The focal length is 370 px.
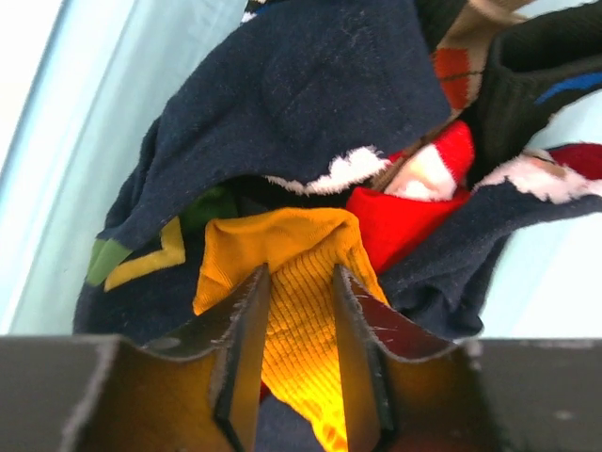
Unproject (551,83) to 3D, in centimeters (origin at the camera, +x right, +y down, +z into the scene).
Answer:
(8.2, -4.8, 12.1)

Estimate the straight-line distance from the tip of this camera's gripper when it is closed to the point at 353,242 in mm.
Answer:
30

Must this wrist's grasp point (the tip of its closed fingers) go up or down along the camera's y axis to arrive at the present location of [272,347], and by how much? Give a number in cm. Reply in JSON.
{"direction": "down", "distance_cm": 2.9}

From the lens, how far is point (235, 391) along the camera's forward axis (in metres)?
0.069

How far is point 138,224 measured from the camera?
11.8 centimetres

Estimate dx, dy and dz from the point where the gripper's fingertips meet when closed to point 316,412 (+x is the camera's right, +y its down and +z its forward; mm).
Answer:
(7, 62, 9)

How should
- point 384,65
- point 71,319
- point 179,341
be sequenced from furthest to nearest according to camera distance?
point 71,319 > point 384,65 > point 179,341

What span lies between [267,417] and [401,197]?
0.112 m

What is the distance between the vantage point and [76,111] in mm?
166

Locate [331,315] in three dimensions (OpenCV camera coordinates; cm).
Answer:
(1.1, 3.4, 14.4)

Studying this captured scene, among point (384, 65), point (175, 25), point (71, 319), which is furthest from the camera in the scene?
point (71, 319)

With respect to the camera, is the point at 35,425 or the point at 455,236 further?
the point at 455,236

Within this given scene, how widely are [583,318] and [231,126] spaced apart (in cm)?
26.1

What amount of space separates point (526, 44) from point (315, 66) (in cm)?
7.4

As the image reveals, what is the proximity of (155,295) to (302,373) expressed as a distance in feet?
0.215

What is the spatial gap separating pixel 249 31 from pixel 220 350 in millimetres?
125

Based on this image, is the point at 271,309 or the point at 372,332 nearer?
the point at 372,332

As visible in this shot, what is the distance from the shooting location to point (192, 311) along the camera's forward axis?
137mm

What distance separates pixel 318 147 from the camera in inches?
5.22

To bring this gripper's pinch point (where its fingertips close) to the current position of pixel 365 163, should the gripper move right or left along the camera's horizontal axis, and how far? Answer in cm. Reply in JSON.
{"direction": "right", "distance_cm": 2.4}

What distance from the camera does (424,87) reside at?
0.136m

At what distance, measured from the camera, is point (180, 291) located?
138mm

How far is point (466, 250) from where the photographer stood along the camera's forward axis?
13.6 cm

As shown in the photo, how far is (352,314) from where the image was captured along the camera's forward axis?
94 millimetres

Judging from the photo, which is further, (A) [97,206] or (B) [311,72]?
(A) [97,206]

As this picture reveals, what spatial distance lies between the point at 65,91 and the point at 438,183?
6.58 inches

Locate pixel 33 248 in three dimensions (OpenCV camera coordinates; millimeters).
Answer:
(-132, 9, 177)
